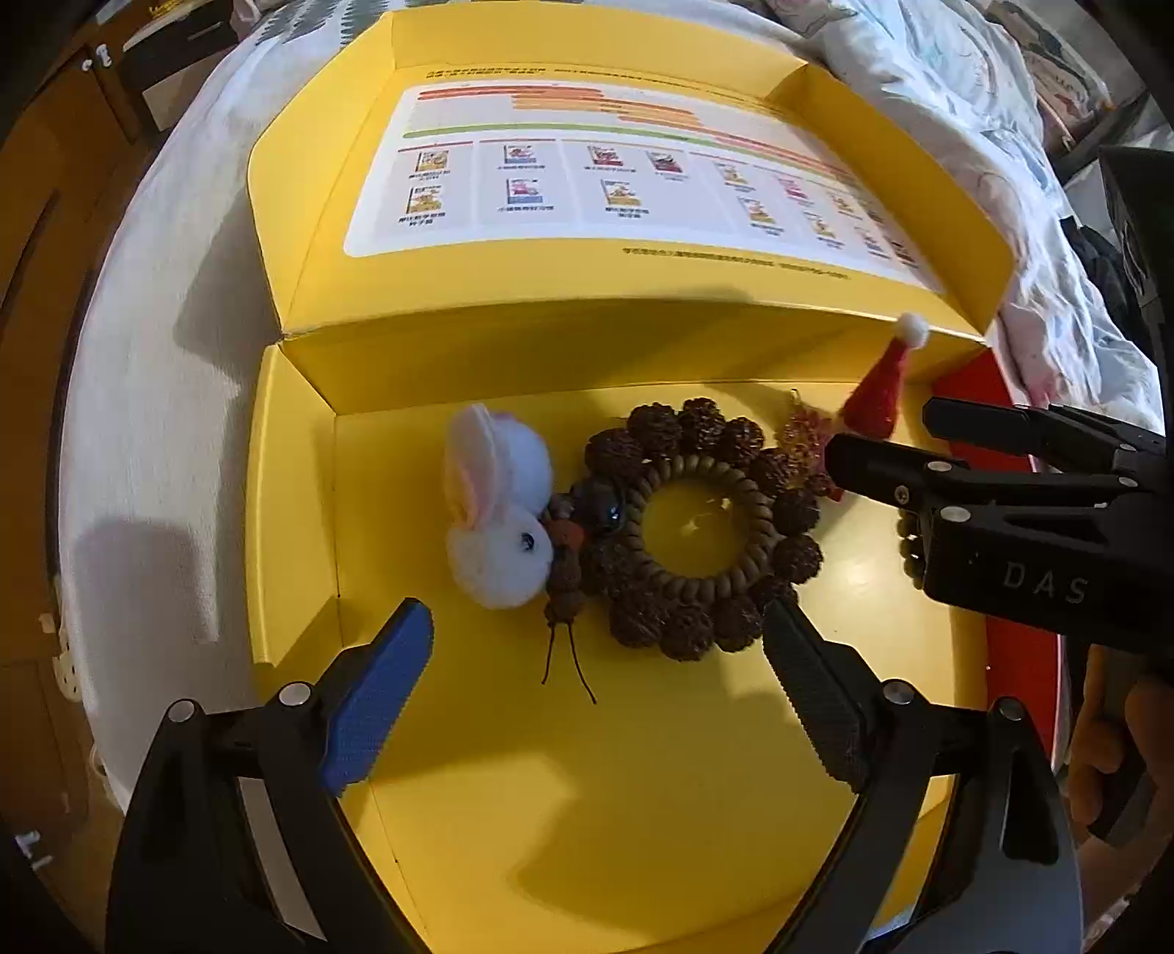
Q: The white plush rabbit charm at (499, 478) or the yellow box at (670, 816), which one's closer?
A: white plush rabbit charm
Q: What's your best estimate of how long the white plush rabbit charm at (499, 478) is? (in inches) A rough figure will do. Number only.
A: 2
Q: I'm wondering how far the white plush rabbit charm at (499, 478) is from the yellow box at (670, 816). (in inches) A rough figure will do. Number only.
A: 6
